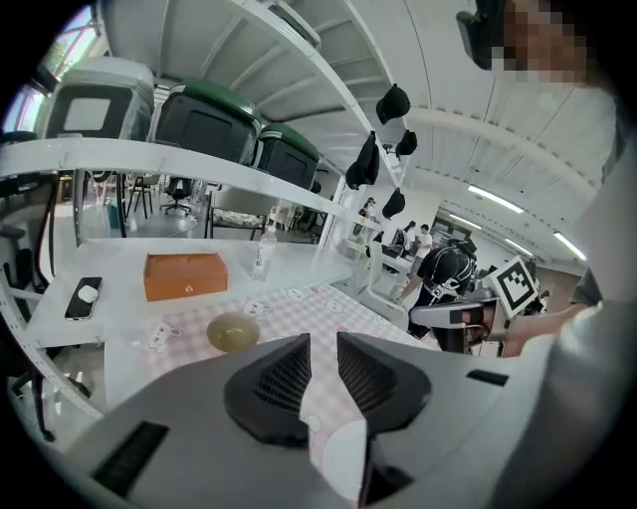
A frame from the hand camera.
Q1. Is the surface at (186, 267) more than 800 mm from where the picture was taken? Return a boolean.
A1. false

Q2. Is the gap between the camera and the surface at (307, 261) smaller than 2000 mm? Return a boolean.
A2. true

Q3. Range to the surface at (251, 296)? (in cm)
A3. about 47 cm

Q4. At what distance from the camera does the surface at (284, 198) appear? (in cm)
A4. about 41 cm

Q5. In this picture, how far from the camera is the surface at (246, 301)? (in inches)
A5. about 17 in

